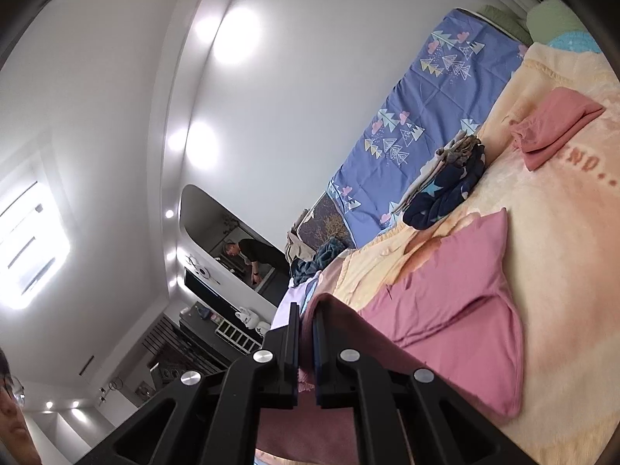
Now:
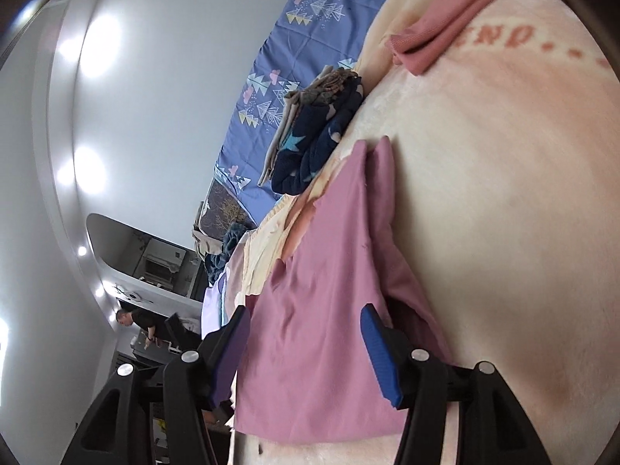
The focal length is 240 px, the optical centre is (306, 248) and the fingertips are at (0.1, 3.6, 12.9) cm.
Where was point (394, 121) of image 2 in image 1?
[510, 197]
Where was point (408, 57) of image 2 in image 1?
[528, 156]
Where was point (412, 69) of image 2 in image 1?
[529, 166]
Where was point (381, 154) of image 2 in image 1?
[500, 220]
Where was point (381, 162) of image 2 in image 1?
[500, 227]
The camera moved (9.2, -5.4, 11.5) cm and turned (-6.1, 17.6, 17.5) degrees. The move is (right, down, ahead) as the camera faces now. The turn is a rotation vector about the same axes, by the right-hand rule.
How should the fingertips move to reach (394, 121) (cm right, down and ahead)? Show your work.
Same point in image 1: (510, 197)
Lens distortion: too large to triangulate
Estimated depth: about 21.6 cm
Right of the camera: about 9.3 cm
Down from the camera: about -13.5 cm
From the fingertips = (right, down, depth) - fingertips = (9.3, -13.5, 21.6) - (0.1, 3.6, 12.9) = (9.2, -17.1, 8.7) cm
Is that point where the fingertips would close? no
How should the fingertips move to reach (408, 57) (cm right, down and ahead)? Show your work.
Same point in image 1: (528, 156)
Lens distortion: too large to triangulate
Estimated depth: about 16.9 cm
Right of the camera: about 10.4 cm
Down from the camera: about -19.5 cm
From the fingertips = (right, down, depth) - fingertips = (10.4, -19.5, 16.9) - (0.1, 3.6, 12.9) = (10.3, -23.1, 4.0) cm
Is that point where the fingertips would close? no
